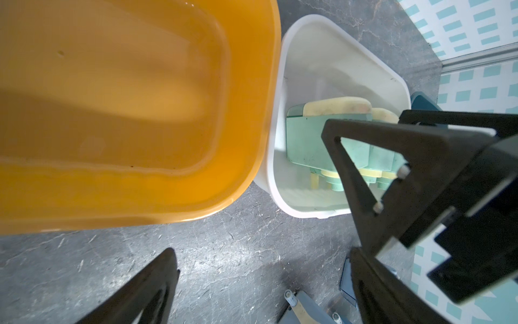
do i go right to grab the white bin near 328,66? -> Yes
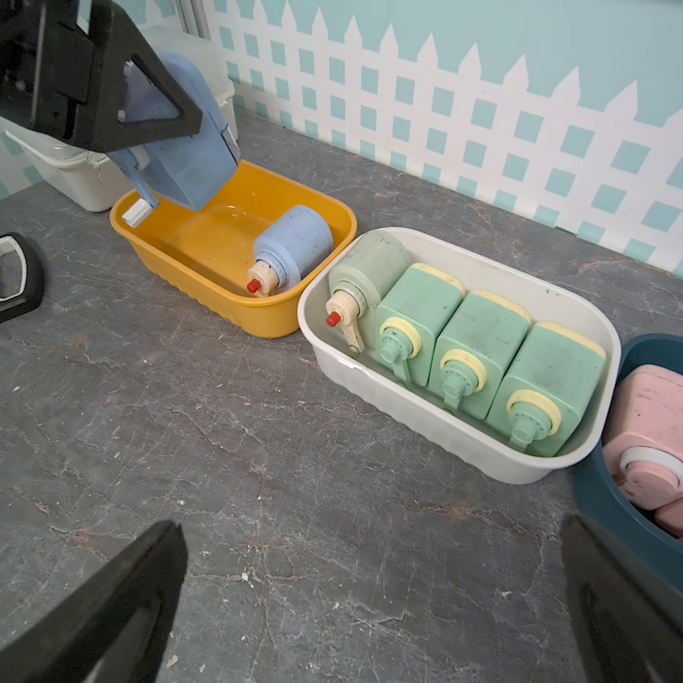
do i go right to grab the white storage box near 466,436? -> Yes
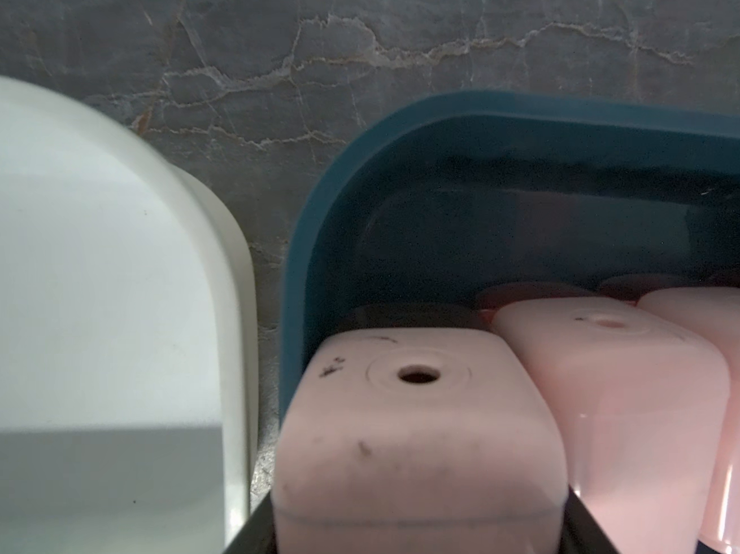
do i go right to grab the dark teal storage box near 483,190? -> Yes
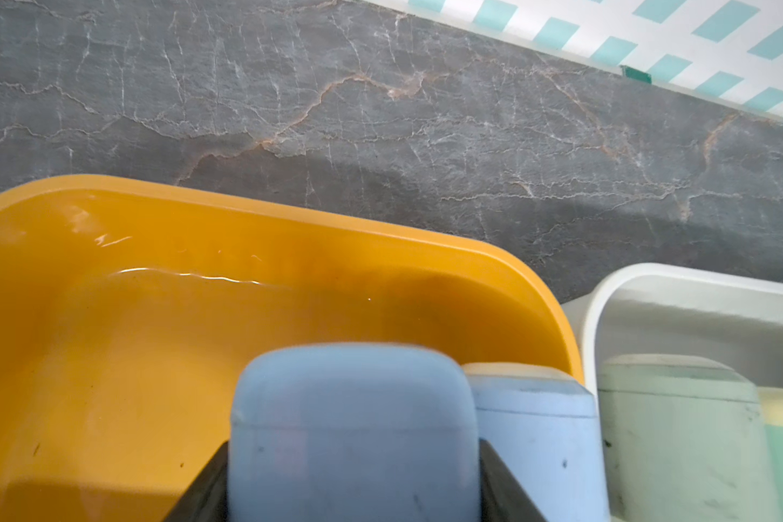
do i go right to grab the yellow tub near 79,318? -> No
